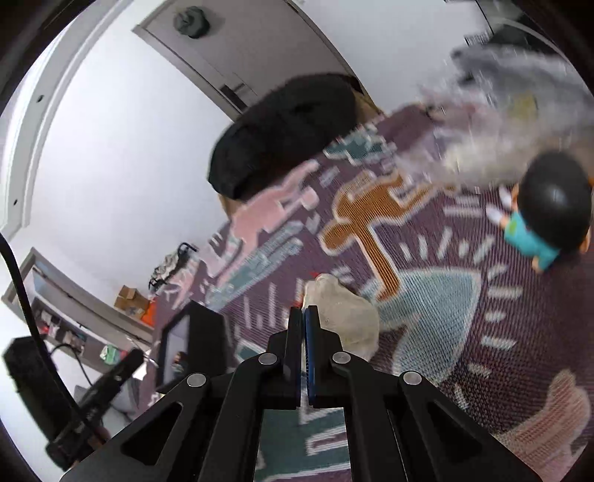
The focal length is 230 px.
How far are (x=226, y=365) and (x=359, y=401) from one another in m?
0.256

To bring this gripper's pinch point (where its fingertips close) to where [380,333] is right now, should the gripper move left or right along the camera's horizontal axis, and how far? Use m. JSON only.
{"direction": "right", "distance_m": 0.064}

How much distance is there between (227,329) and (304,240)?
168 millimetres

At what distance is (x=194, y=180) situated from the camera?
1529mm

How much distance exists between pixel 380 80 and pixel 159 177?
5.473 ft

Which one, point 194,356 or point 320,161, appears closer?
point 194,356

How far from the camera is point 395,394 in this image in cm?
6.1

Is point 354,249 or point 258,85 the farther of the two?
point 258,85

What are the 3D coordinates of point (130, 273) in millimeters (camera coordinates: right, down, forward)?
(-1788, 195, 1920)

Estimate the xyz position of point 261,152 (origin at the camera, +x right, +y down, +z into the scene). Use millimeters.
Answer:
(-101, -268, 546)

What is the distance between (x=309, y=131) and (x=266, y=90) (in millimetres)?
1102

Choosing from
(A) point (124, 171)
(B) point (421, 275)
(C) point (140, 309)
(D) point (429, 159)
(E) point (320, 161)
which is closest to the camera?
(B) point (421, 275)

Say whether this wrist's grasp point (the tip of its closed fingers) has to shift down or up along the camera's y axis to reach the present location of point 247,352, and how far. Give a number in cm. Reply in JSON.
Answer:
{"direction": "down", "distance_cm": 8.1}

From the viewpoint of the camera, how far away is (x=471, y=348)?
117 mm

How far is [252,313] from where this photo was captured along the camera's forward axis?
0.289 metres

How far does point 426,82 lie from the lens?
0.191 meters

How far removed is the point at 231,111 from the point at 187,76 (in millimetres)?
427

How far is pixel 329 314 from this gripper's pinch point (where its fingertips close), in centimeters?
1.7

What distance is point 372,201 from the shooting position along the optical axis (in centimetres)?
26.5

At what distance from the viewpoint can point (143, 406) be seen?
12.65 inches

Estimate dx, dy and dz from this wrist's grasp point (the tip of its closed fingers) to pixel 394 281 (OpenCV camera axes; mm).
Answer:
(82, -13, 62)

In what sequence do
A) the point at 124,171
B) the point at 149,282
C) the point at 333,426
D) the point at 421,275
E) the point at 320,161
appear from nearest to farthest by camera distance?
the point at 333,426
the point at 421,275
the point at 320,161
the point at 124,171
the point at 149,282

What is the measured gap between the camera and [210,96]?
1.160 metres

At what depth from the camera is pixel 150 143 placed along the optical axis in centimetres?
125.2

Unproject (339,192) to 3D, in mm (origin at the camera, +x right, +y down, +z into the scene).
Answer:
(55, -89, 317)

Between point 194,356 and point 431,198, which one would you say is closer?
point 431,198

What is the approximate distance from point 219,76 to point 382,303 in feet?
5.310
